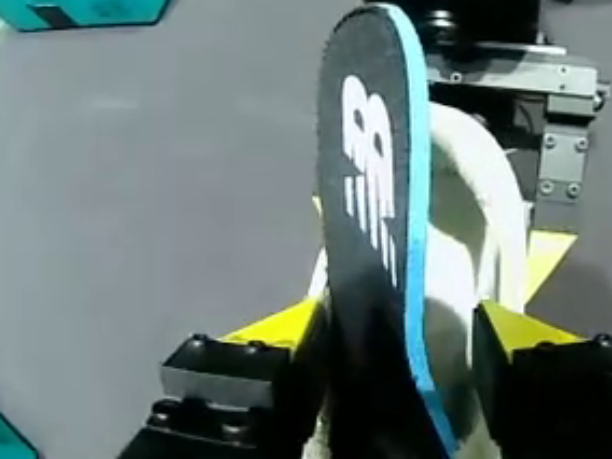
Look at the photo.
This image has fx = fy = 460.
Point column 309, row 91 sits 29.0 cm from the camera.
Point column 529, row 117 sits 22.6 cm from the camera.
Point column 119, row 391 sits 29.9 cm from the camera.
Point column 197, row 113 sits 32.2 cm from the camera.
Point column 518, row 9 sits 12.8 cm from the camera.
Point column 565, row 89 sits 15.5 cm from the camera.
